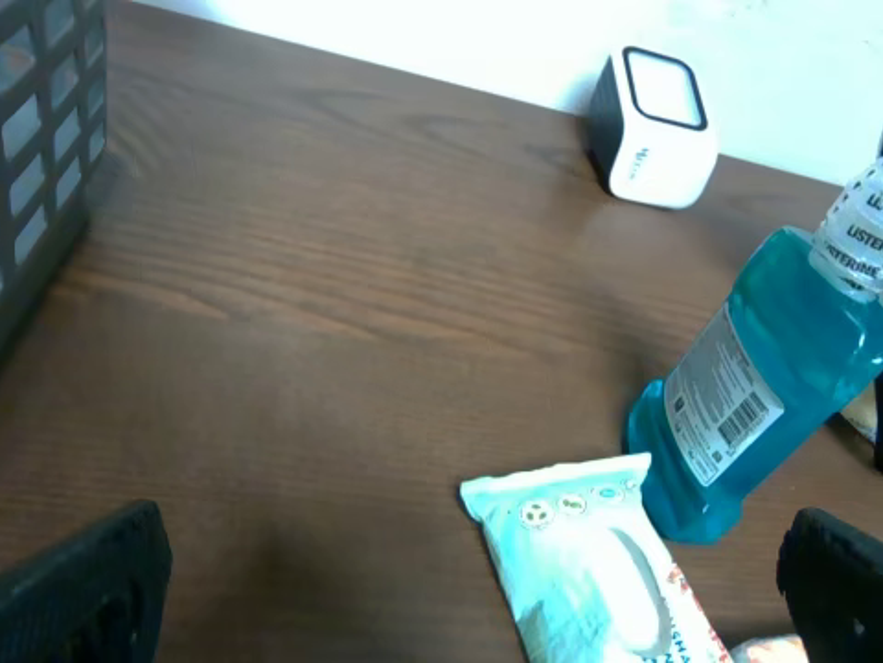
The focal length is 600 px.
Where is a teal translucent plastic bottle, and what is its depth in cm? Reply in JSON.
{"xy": [819, 337], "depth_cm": 20.5}
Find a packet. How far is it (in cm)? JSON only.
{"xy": [602, 601], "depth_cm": 20.5}
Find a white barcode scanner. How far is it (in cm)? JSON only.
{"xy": [652, 131], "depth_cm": 45.7}
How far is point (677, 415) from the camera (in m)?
0.261
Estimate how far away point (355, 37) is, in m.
0.522
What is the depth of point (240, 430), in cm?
24.7
